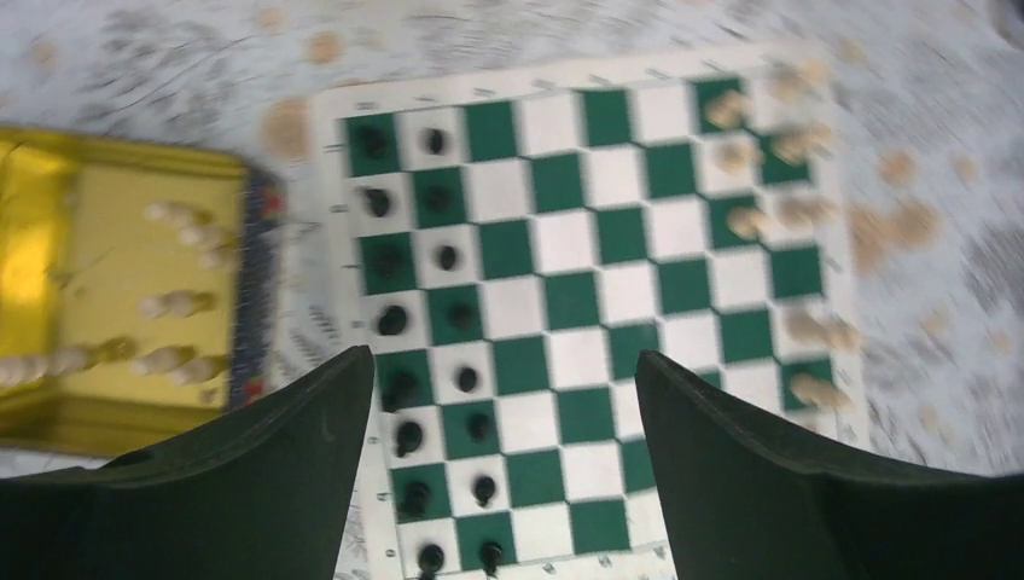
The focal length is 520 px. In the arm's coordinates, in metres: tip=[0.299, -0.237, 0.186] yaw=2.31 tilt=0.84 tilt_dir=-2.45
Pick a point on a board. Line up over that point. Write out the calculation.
Board: at (570, 186)
Spot straight below the gripper: (497, 317)
Error right in the image ≈ 0.046 m
Error up in the image ≈ 0.082 m
Image right, in the arm's axes = (cos(yaw), sin(yaw)) = (cos(2.31), sin(2.31)) = (-0.674, 0.739)
Image up, in the arm's axes = (-sin(yaw), cos(yaw)) = (-0.739, -0.674)
Move = error right * image right + error up * image up = 0.046 * (-0.674, 0.739) + 0.082 * (-0.739, -0.674) = (-0.092, -0.021) m
Target = tip + move = (0.299, -0.237) + (-0.092, -0.021) = (0.207, -0.258) m
Distance to move = sqrt((-0.092)^2 + (-0.021)^2) = 0.094 m
Lined up already (within 0.02 m)? 0.094 >= 0.02, so no
